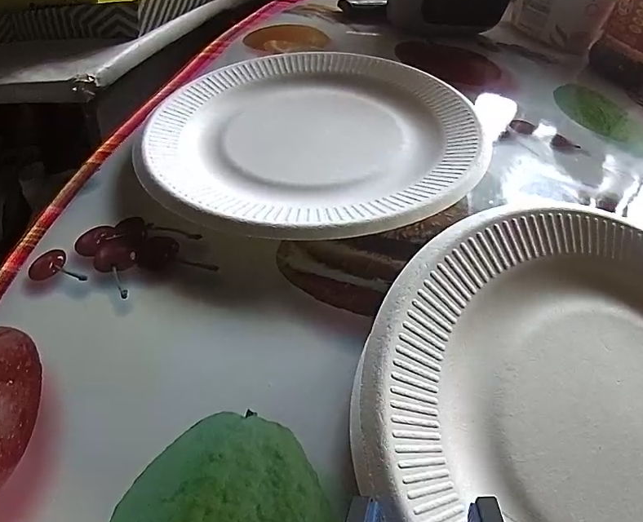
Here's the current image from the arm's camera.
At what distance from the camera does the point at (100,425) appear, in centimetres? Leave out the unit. 14.8
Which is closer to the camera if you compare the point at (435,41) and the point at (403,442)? point at (403,442)
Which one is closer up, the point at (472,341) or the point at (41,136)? point at (472,341)
